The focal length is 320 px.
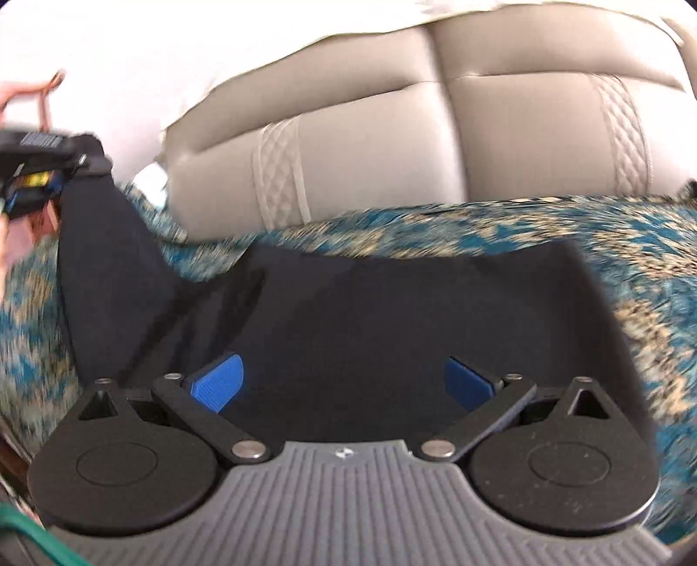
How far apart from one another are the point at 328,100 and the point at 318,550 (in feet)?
2.163

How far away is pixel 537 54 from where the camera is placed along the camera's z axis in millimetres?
416

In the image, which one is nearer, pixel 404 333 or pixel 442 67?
pixel 404 333

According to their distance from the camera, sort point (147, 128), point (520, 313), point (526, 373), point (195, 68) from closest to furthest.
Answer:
1. point (526, 373)
2. point (520, 313)
3. point (195, 68)
4. point (147, 128)

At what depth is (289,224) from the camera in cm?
60.1

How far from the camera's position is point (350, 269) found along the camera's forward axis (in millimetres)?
276

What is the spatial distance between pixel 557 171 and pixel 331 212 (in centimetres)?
40.6

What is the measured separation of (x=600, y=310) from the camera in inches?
6.80

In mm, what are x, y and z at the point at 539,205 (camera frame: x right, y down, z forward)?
(300, -111, 432)

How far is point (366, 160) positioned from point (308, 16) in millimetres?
388

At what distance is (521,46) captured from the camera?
0.423 m

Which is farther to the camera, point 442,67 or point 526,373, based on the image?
point 442,67

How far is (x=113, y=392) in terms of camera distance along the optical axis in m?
0.069

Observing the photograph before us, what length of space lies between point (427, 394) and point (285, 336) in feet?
0.403

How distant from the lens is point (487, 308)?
0.224m

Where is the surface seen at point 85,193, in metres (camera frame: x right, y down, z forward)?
(-0.216, -0.070, 0.200)

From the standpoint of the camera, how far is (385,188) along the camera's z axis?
1.775 ft

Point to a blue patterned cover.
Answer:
(632, 244)
